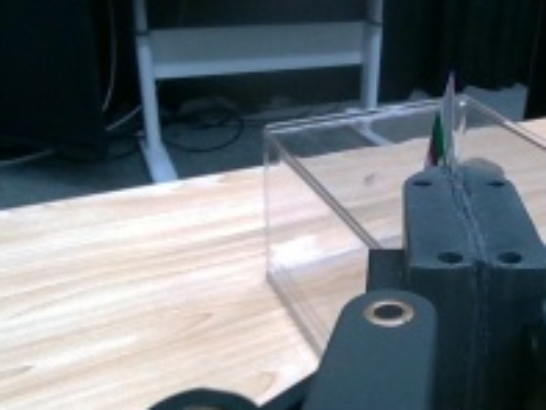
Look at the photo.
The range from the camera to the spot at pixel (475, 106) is 399 millimetres.
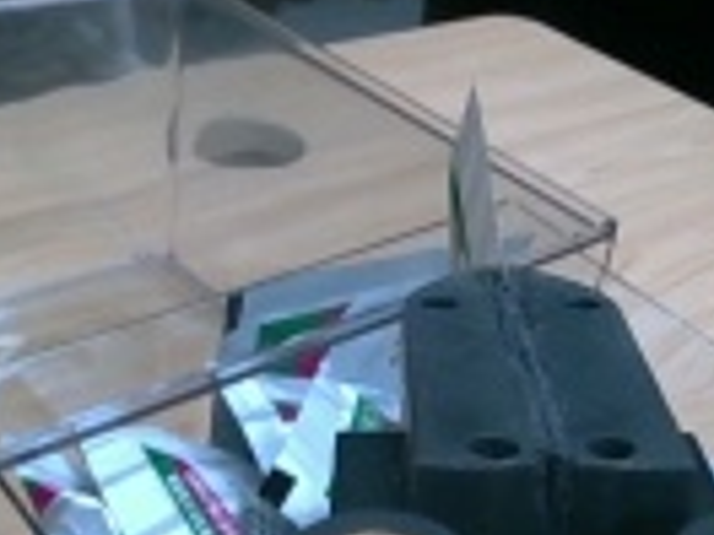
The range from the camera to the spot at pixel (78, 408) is 199 millimetres.
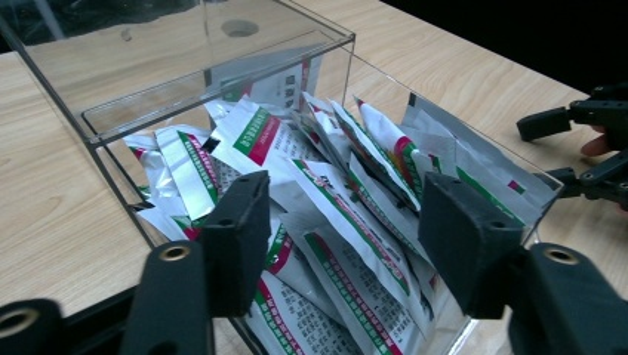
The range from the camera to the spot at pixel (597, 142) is 283 millimetres.
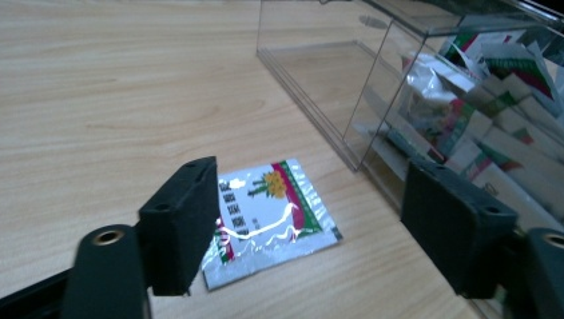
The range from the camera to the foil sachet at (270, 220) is 183 millimetres.
